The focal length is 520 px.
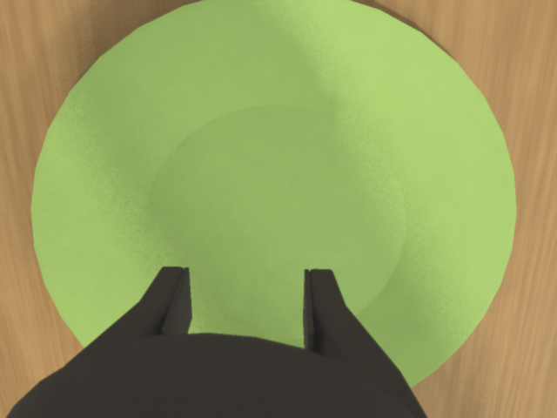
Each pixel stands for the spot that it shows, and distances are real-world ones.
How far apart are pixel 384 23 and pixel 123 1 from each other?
0.391 feet

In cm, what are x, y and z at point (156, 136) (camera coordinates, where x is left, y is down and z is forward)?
(6.0, -3.6, 25.8)

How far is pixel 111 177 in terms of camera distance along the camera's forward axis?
26.3 centimetres

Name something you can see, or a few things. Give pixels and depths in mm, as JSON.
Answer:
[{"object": "plate", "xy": [278, 178], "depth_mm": 272}]

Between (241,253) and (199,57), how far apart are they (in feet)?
0.354

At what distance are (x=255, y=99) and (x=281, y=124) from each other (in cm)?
1.8

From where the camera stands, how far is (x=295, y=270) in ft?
0.967

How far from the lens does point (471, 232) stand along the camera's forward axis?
10.89 inches

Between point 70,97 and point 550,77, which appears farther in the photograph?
point 550,77

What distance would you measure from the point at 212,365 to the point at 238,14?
19.3cm

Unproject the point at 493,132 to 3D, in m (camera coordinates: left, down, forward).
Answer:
(-0.103, -0.036, 0.249)

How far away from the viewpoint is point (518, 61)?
0.841ft

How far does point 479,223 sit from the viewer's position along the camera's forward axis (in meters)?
0.273

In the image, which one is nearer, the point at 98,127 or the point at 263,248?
the point at 98,127

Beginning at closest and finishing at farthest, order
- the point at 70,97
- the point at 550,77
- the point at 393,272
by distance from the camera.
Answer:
1. the point at 70,97
2. the point at 550,77
3. the point at 393,272

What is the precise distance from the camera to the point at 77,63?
25.0 cm

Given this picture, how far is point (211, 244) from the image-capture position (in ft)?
0.940

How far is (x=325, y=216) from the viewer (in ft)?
0.925
